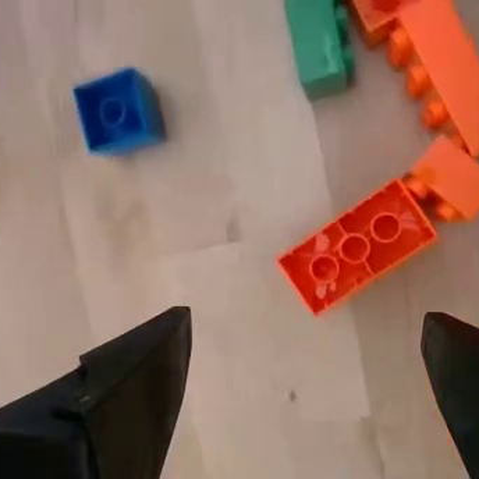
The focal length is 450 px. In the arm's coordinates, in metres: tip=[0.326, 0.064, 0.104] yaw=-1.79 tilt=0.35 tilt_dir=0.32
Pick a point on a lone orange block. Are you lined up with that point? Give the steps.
Lone orange block: pixel (355, 258)
Going straight down, the gripper lands at: (334, 287)
Error right in the image ≈ 0.010 m
Error up in the image ≈ 0.012 m
Image right, in the arm's axes = (cos(yaw), sin(yaw)) = (cos(-1.79), sin(-1.79)) = (-0.217, -0.976)
Image up, in the arm's axes = (-sin(yaw), cos(yaw)) = (0.976, -0.217)
Move = error right × image right + error up × image up = 0.010 × (-0.217, -0.976) + 0.012 × (0.976, -0.217) = (0.010, -0.012) m
Goal = tip + move = (0.326, 0.064) + (0.010, -0.012) = (0.336, 0.052) m
Distance to move = √(0.010² + (-0.012)²) = 0.016 m
Lined up (within 0.02 m)? 0.016 < 0.02, so yes
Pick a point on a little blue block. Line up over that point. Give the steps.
Little blue block: pixel (117, 112)
Going straight down, the gripper lands at: (334, 287)
Error right in the image ≈ -0.102 m
Error up in the image ≈ 0.082 m
Image right, in the arm's axes = (cos(yaw), sin(yaw)) = (cos(-1.79), sin(-1.79)) = (-0.217, -0.976)
Image up, in the arm's axes = (-sin(yaw), cos(yaw)) = (0.976, -0.217)
Move = error right × image right + error up × image up = -0.102 × (-0.217, -0.976) + 0.082 × (0.976, -0.217) = (0.102, 0.082) m
Goal = tip + move = (0.326, 0.064) + (0.102, 0.082) = (0.428, 0.146) m
Distance to move = √(0.102² + 0.082²) = 0.131 m
Lined up to begin with (within 0.02 m)? 0.131 ≥ 0.02, so no
